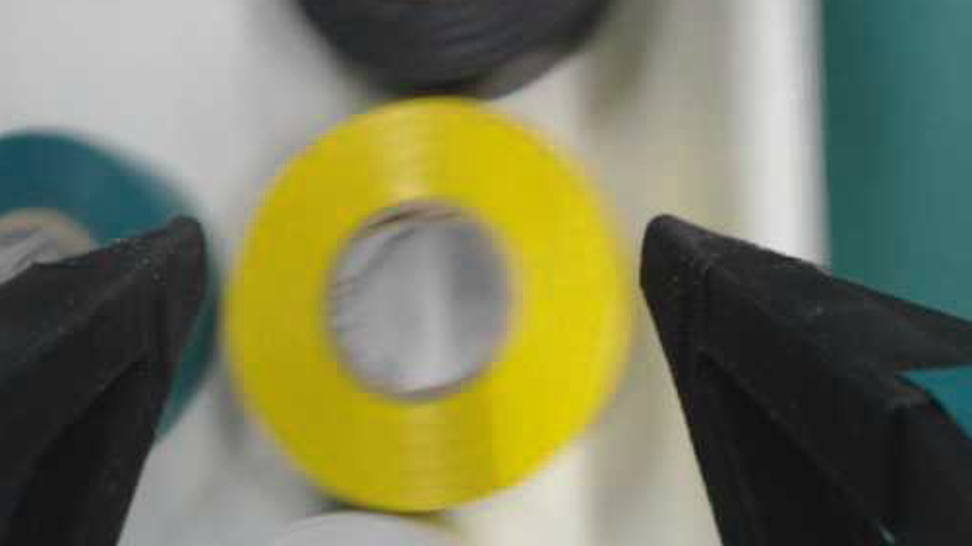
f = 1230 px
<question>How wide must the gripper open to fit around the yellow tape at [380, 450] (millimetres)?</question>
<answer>72 mm</answer>
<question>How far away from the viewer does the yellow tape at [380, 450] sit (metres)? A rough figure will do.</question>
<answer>0.22 m</answer>
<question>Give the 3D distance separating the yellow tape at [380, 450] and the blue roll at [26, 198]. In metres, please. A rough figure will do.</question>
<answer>0.09 m</answer>
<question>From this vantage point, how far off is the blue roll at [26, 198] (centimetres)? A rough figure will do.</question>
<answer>25 cm</answer>
